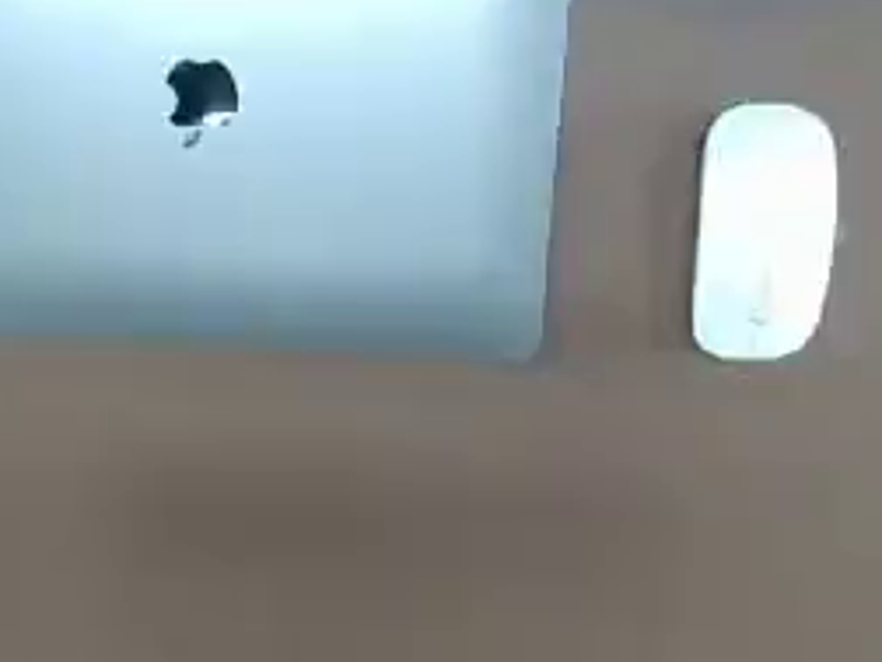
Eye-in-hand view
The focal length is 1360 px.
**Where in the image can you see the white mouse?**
<764, 236>

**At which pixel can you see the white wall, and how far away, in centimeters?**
no white wall in view

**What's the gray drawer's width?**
no gray drawer in view

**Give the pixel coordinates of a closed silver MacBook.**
<204, 92>

